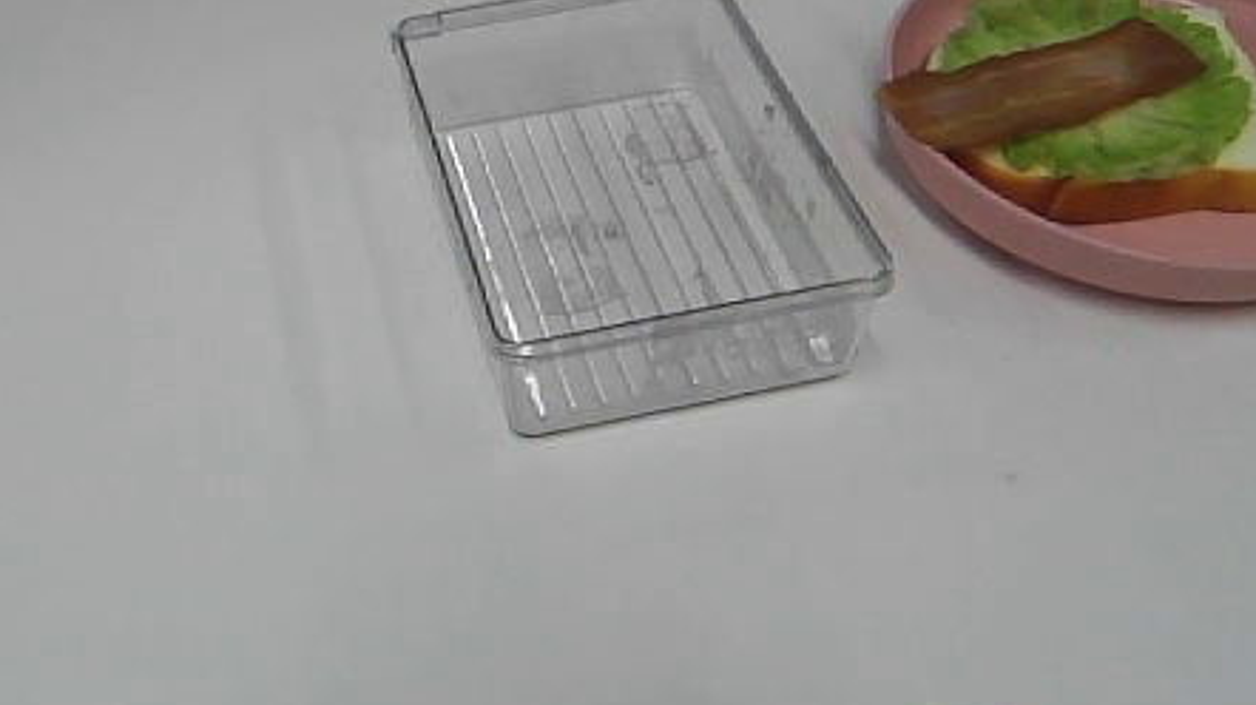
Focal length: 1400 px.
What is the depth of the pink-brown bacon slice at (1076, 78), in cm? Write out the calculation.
True span ~ 11.9 cm
Edge pixels: (900, 120), (1190, 51)
Apparent span = sqrt((1190 - 900)**2 + (120 - 51)**2) = 298 px
Depth = focal length * true span / apparent span = 1400 * 11.9 / 298 = 55.9 cm
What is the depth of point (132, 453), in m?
0.473
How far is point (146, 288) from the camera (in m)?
0.526
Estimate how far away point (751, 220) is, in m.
0.540
